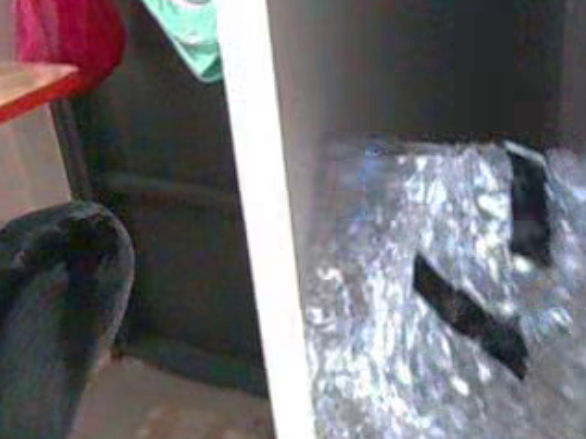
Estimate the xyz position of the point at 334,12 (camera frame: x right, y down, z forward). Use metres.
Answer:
(0.014, -0.069, 0.246)

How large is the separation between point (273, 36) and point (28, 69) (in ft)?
2.373

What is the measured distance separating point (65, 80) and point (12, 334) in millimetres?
840

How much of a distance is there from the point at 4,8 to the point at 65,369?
3.290 feet

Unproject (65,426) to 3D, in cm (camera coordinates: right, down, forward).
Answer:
(-2.5, 2.3, 8.7)

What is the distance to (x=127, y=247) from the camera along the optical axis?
105 millimetres

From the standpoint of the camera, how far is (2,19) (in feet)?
3.219

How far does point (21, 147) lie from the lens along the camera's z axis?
107.1 cm

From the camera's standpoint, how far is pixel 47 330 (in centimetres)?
8.0

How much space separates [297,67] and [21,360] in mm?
172

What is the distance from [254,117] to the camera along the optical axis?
0.230m

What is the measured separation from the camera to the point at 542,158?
0.391 feet

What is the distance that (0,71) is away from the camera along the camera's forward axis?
874 mm

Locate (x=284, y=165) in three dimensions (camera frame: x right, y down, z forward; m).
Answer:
(-0.002, -0.017, 0.233)

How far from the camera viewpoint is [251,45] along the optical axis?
0.728ft

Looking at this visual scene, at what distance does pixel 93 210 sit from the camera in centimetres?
9.8
